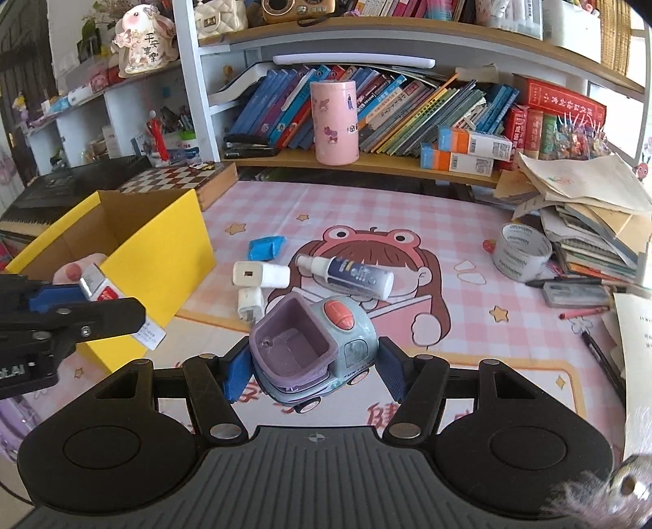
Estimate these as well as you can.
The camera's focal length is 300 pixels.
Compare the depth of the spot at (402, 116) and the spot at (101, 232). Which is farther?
spot at (402, 116)
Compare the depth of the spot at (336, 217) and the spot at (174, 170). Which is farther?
spot at (174, 170)
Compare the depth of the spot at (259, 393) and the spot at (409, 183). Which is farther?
spot at (409, 183)
